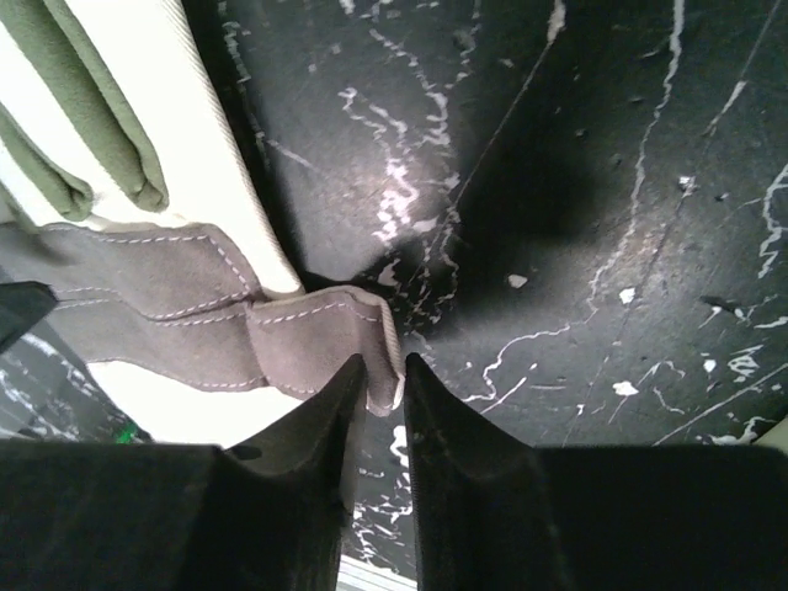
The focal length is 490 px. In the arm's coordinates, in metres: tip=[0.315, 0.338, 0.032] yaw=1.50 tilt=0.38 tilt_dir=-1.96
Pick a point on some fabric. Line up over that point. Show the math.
Fabric: at (37, 33)
Spot straight below the gripper: (386, 364)
Gap right in the picture ≈ -0.079 m
Gap up in the picture ≈ 0.087 m
Picture right, in the arm's axes = (cos(yaw), sin(yaw)) = (cos(1.50), sin(1.50)) = (0.071, 0.997)
Picture up, in the arm's axes = (-sin(yaw), cos(yaw)) = (-0.997, 0.071)
Move = gap right × picture right + gap up × picture up = -0.079 × (0.071, 0.997) + 0.087 × (-0.997, 0.071) = (-0.092, -0.073) m
Goal = tip + move = (0.315, 0.338) + (-0.092, -0.073) = (0.223, 0.265) m
Distance to move = √((-0.092)² + (-0.073)²) = 0.117 m
Lined up before moving (within 0.02 m)? 0.117 ≥ 0.02, so no
